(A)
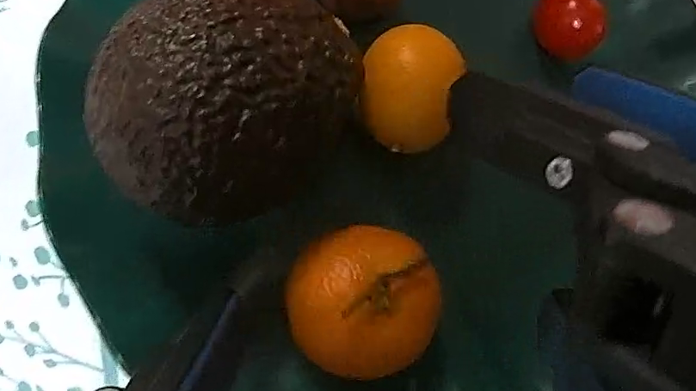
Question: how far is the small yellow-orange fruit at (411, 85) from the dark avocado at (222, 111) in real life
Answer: 56 mm

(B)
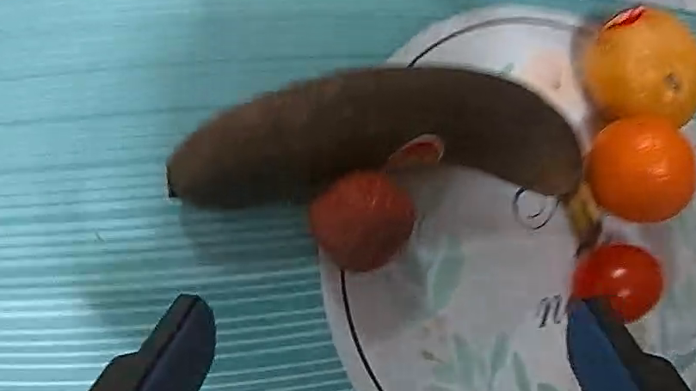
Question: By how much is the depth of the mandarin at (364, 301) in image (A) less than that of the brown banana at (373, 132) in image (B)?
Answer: 34 mm

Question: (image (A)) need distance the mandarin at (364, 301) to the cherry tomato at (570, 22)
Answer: 119 mm

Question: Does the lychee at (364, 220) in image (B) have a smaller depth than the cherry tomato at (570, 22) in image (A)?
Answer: yes

